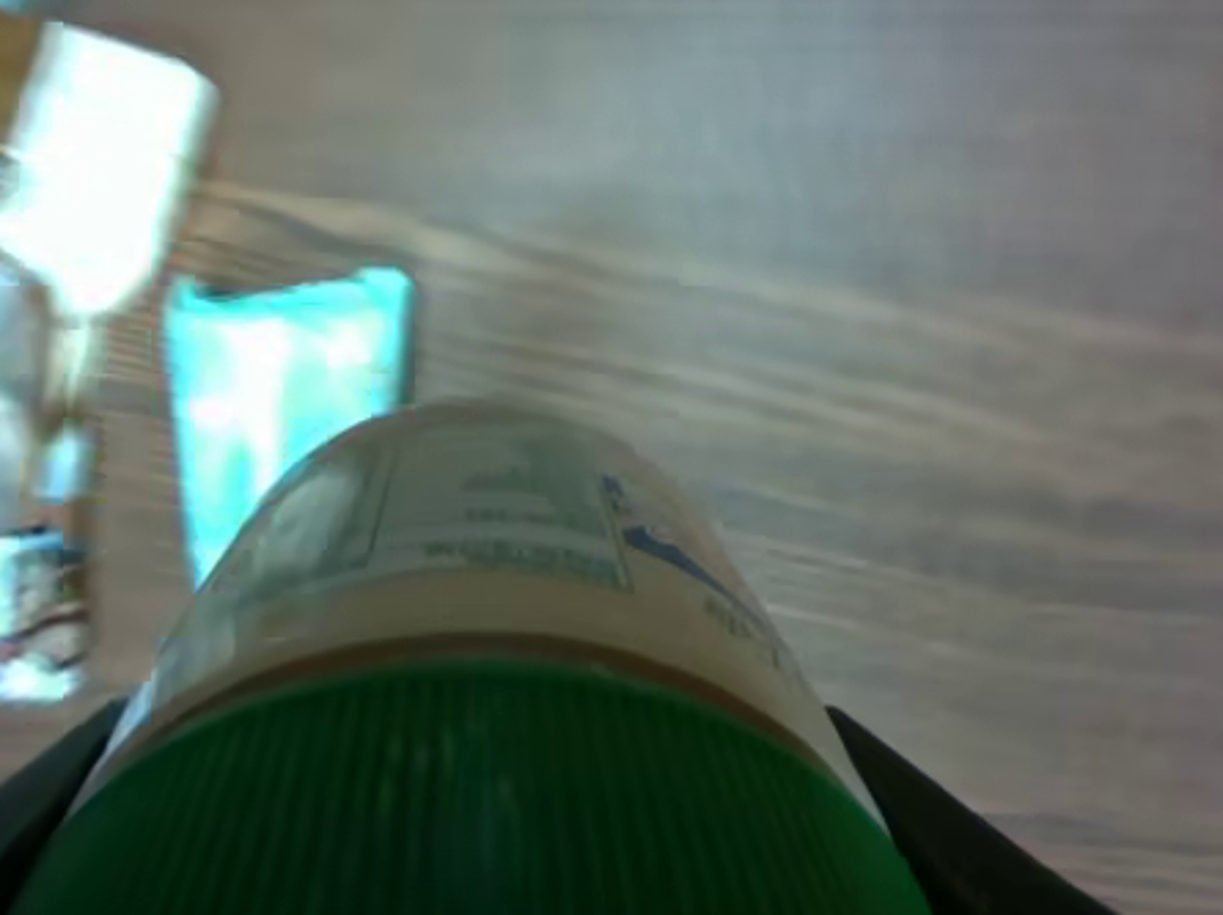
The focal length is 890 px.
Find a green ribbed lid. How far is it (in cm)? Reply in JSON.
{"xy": [427, 789], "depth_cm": 5.6}
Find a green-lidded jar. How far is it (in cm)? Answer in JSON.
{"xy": [476, 718], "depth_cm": 6.0}
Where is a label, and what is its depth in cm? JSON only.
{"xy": [476, 520], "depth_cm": 8.2}
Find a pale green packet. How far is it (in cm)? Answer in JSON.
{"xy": [287, 358], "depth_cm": 26.8}
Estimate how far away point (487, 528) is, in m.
0.081
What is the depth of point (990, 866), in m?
0.062
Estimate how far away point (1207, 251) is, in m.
0.265
